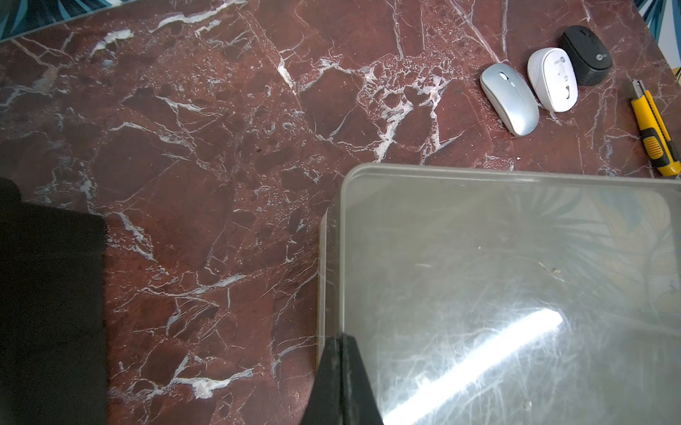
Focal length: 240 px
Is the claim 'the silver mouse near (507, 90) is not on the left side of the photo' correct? yes
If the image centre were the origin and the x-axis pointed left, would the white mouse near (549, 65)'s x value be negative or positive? negative
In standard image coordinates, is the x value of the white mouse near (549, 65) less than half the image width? no
